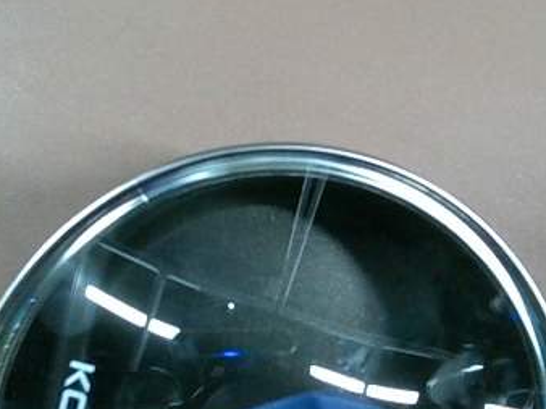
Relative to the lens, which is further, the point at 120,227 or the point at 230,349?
the point at 230,349

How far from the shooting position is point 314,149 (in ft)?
0.61

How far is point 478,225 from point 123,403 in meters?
0.12

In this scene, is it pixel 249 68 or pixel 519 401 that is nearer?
pixel 519 401

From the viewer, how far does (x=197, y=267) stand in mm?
217

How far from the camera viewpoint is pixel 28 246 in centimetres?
24.6

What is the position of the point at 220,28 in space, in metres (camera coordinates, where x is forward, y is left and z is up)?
(0.256, 0.021, 0.070)

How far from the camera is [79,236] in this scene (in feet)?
0.57

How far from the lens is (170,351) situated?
20.6 centimetres

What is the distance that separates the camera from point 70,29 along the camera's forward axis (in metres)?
0.25

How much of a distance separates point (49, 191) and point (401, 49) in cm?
15.2

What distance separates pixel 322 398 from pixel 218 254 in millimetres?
99

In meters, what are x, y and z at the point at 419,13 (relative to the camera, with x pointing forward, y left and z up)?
(0.262, -0.061, 0.079)

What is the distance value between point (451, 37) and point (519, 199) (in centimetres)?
7.4

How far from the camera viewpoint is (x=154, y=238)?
0.21m

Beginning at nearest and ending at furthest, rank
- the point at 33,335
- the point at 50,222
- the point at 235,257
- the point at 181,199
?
the point at 33,335
the point at 181,199
the point at 235,257
the point at 50,222

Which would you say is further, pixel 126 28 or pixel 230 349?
pixel 126 28

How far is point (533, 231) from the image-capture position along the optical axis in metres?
0.26

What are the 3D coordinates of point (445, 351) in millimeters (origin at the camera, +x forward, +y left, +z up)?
(210, -59, -51)

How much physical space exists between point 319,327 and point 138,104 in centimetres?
11.2

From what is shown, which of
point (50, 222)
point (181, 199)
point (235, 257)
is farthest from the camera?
point (50, 222)

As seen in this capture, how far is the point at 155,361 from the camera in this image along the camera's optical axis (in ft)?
0.67

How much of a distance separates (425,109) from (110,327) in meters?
0.15
